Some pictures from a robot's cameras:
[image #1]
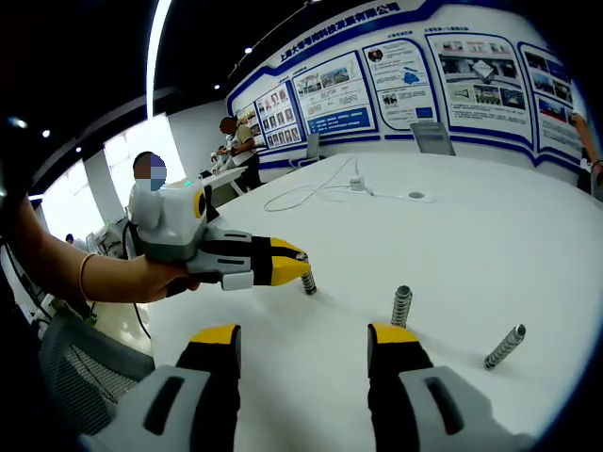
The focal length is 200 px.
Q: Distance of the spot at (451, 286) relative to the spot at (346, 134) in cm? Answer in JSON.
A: {"estimate_cm": 254.8}
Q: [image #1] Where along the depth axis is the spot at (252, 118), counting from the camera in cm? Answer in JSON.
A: {"estimate_cm": 348.2}
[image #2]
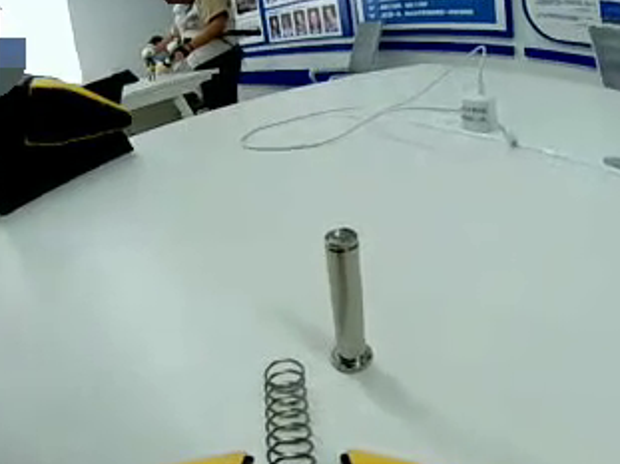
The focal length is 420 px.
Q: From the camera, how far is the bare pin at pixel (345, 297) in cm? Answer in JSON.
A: {"estimate_cm": 14.7}
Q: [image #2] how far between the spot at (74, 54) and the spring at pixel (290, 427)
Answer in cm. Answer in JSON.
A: {"estimate_cm": 470.0}
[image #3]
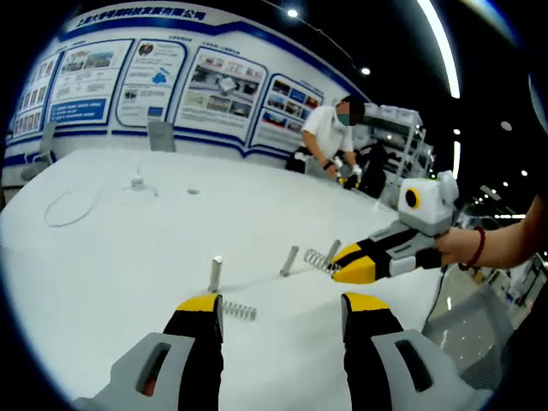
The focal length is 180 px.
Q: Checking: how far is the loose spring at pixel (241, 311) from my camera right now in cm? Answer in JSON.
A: {"estimate_cm": 20.2}
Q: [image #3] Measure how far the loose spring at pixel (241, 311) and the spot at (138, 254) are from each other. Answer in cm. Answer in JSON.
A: {"estimate_cm": 17.9}
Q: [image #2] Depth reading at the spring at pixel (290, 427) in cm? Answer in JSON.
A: {"estimate_cm": 13.8}
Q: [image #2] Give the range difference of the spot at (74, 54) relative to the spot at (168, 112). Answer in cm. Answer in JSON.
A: {"estimate_cm": 79.4}
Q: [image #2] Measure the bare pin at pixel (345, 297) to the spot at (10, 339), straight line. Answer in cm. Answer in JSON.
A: {"estimate_cm": 20.8}
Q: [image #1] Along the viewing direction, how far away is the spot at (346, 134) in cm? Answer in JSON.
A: {"estimate_cm": 231.3}
